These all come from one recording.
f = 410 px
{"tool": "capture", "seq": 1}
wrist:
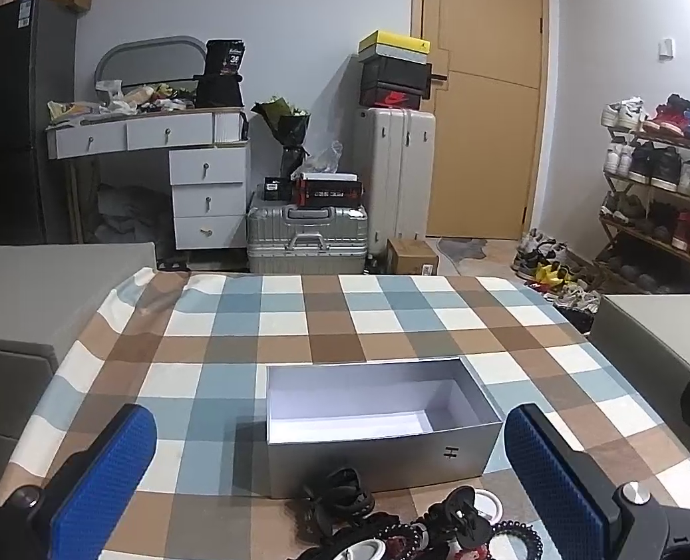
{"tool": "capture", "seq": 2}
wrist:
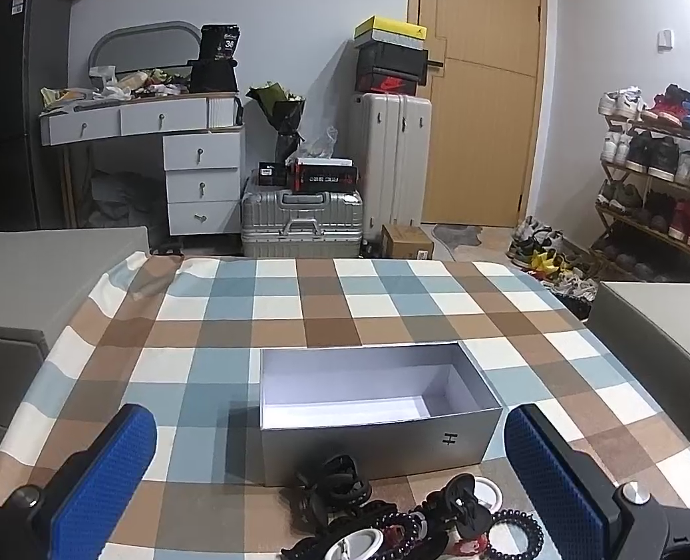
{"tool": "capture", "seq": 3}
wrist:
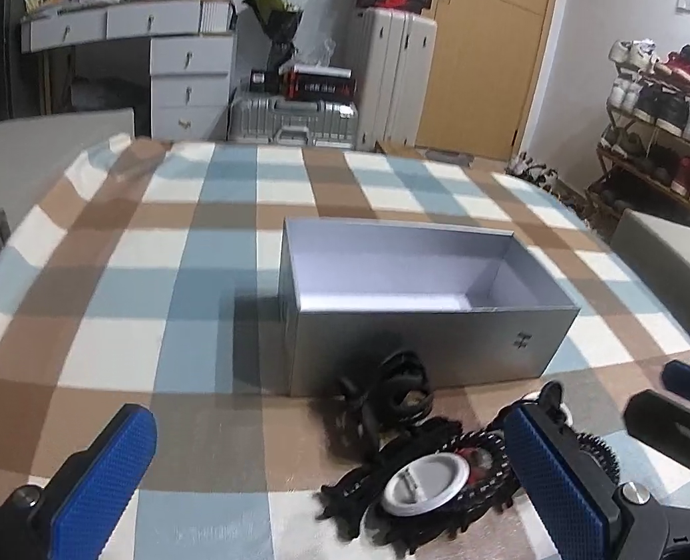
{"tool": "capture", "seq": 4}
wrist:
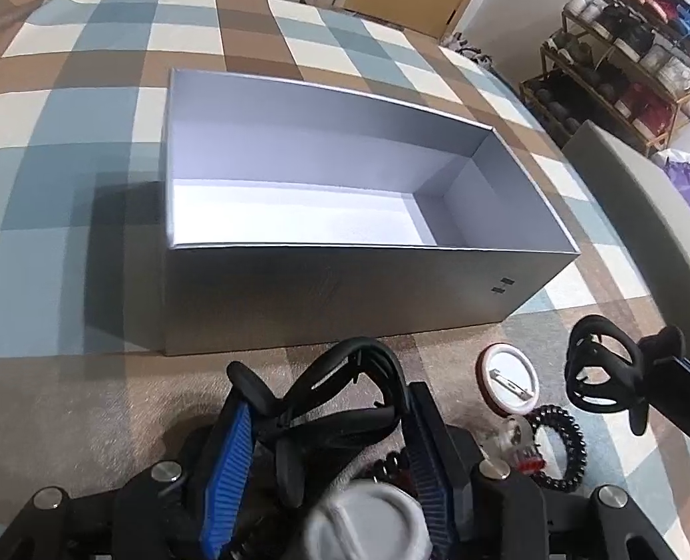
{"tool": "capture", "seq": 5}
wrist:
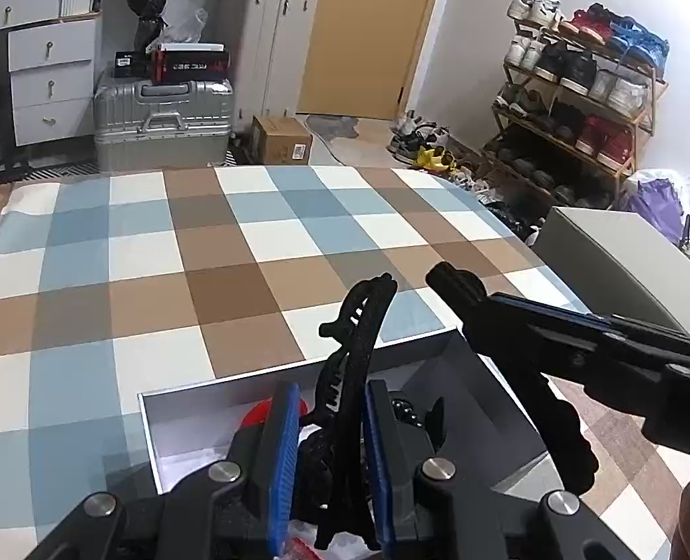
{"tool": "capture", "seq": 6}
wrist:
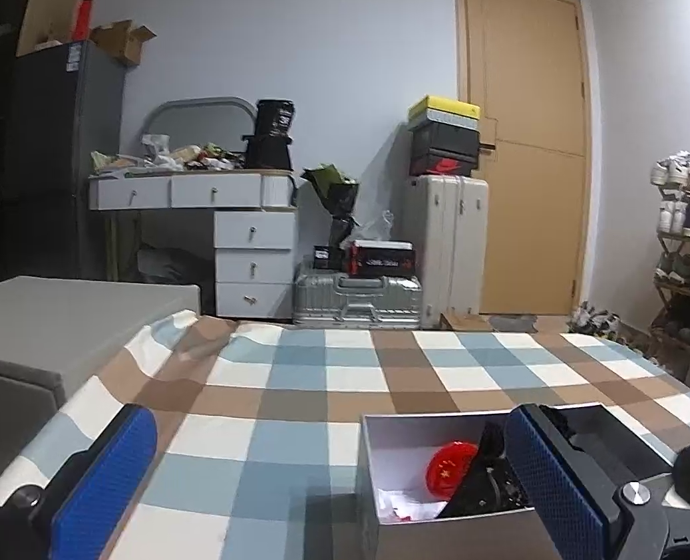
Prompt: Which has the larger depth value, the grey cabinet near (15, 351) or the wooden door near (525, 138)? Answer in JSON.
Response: {"estimate": "wooden door"}

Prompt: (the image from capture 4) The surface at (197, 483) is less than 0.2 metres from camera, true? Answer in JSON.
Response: {"estimate": true}

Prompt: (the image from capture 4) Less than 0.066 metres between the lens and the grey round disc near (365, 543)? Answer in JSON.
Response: {"estimate": false}

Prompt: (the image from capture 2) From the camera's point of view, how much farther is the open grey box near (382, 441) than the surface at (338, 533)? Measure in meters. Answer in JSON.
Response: {"estimate_m": 0.04}

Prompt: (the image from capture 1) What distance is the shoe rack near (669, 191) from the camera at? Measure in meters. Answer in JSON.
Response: {"estimate_m": 1.17}

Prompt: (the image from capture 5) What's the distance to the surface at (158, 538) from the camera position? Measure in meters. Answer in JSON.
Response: {"estimate_m": 0.06}

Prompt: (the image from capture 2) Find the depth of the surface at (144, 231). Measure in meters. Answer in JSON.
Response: {"estimate_m": 0.66}

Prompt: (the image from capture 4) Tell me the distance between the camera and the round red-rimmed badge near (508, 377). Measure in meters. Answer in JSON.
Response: {"estimate_m": 0.20}

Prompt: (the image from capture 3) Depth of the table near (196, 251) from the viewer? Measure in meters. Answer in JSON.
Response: {"estimate_m": 0.33}

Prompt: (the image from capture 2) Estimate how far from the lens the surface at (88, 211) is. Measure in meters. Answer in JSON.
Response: {"estimate_m": 1.73}

